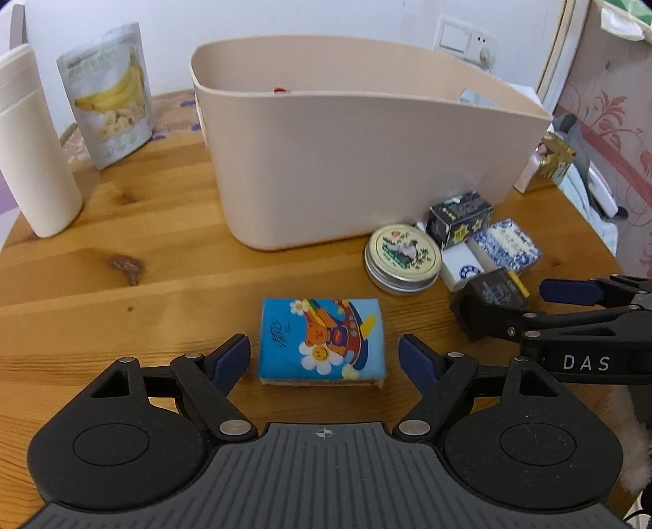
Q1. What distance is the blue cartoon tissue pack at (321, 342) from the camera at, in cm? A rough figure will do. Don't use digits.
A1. fourteen centimetres

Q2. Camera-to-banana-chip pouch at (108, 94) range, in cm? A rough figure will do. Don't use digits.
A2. twenty-two centimetres

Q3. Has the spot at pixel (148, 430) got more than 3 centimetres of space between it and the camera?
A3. yep

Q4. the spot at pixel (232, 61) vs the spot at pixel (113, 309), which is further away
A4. the spot at pixel (232, 61)

